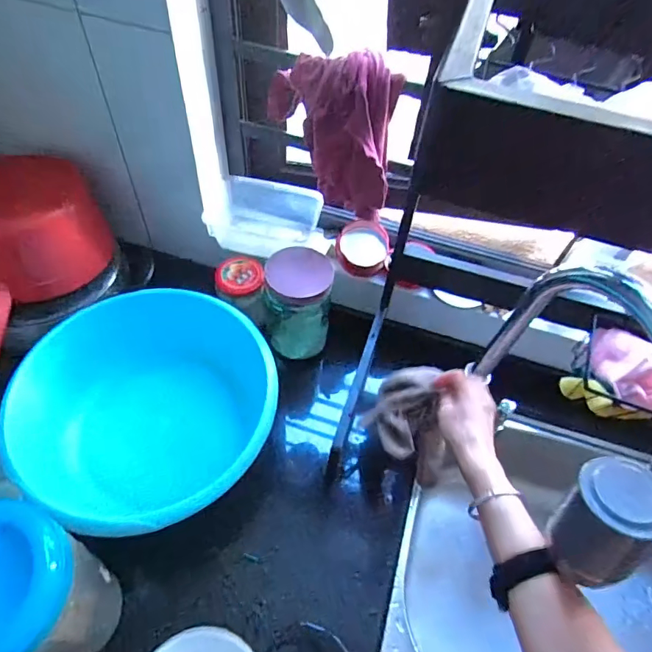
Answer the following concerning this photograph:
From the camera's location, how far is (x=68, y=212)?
59.7 centimetres

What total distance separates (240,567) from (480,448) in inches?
13.01

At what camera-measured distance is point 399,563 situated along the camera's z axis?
1.940 ft

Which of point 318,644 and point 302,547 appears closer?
point 318,644

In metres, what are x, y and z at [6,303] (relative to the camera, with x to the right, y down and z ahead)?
(-0.411, -0.029, 0.597)

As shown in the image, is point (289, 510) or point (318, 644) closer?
point (318, 644)

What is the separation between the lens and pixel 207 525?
0.605 m

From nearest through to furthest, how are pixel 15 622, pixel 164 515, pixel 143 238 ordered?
pixel 15 622
pixel 164 515
pixel 143 238

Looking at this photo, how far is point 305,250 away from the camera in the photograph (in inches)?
25.36

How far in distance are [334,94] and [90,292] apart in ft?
1.413

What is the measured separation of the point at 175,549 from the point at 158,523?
121 millimetres

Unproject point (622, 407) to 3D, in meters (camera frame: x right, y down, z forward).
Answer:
(0.334, 0.092, 0.522)

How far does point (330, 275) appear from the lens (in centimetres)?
62.4

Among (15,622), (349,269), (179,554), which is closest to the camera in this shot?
(15,622)

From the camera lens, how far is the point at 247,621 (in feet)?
1.739

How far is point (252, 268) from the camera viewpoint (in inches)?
27.13

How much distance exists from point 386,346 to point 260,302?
0.936ft

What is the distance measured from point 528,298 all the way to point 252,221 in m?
0.446

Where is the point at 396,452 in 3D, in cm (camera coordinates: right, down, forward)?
(8.4, 15.1, 55.3)

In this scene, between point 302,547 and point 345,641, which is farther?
point 302,547

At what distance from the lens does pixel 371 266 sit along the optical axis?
0.674m

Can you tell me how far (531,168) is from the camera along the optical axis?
1.518ft

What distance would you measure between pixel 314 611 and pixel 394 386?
0.923 ft
